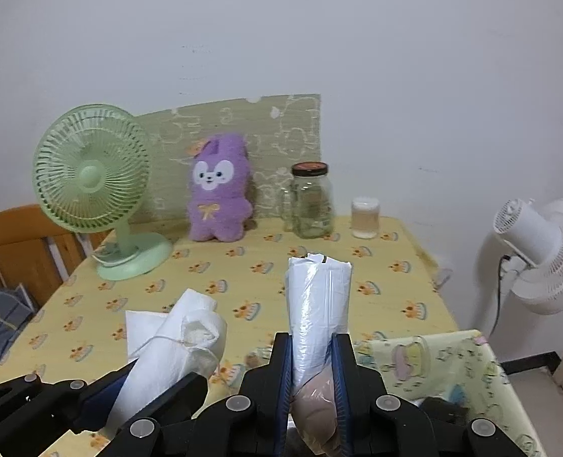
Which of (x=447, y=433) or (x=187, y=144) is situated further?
(x=187, y=144)

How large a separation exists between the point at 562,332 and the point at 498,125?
0.92 meters

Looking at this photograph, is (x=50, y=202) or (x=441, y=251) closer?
(x=50, y=202)

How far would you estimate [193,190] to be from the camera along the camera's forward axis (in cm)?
62.7

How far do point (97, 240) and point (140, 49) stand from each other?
500 mm

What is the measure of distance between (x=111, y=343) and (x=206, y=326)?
13.25 inches

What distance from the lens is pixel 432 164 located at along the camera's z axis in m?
0.64

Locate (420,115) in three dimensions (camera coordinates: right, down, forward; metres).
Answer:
(0.295, -0.257, 0.600)

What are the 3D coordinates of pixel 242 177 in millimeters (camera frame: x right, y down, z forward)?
(-80, -103, 619)

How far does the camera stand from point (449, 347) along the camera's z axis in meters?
0.21

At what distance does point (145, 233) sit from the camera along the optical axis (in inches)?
25.86

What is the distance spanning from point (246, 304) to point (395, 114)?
0.49 meters

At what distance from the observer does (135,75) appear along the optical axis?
0.60 meters

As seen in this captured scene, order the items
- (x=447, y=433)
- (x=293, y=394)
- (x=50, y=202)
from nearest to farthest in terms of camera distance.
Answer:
(x=447, y=433) → (x=293, y=394) → (x=50, y=202)

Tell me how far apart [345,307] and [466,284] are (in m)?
0.82

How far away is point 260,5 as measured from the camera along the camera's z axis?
0.53m

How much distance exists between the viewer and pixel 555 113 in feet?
1.74

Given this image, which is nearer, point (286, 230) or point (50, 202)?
point (50, 202)

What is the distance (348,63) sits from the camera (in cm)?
57.4

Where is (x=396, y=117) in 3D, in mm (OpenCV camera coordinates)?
(240, -247, 610)

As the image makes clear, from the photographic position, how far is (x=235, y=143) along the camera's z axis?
0.63 meters

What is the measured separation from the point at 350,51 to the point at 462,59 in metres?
0.26

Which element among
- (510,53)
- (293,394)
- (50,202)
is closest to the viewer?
(293,394)
